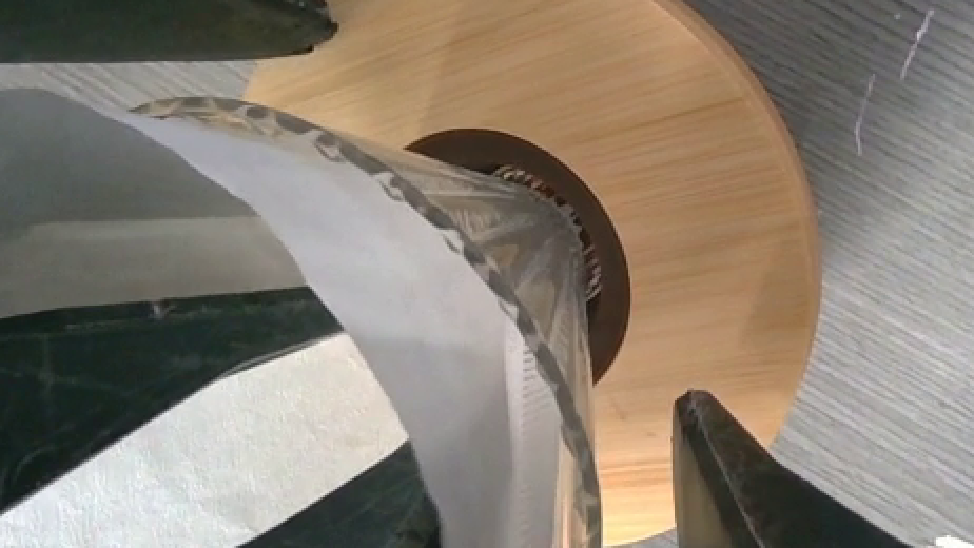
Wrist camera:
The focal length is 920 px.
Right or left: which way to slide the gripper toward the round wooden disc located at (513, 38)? left
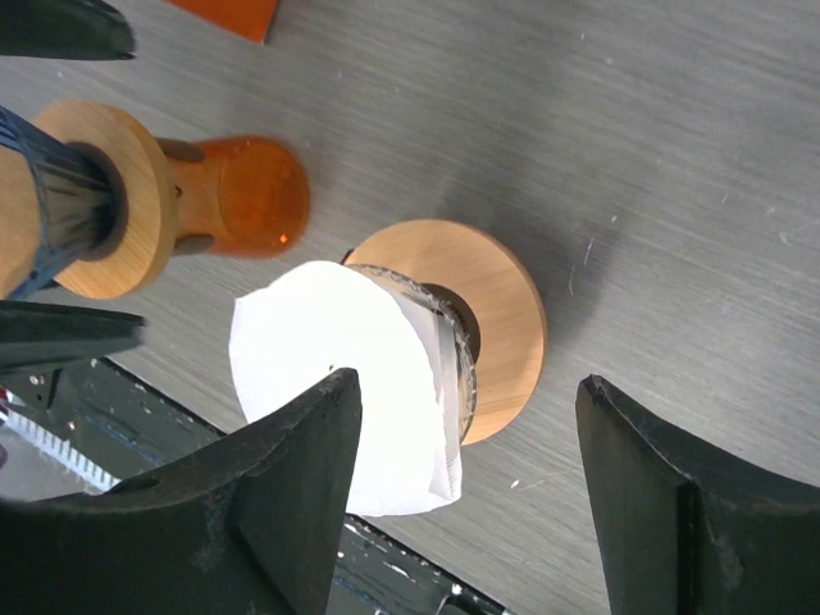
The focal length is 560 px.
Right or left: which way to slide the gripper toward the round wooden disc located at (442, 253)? left
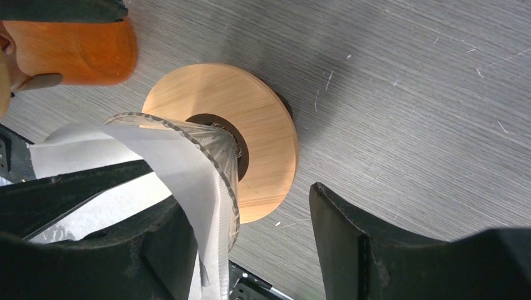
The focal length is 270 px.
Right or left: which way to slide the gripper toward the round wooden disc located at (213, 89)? left
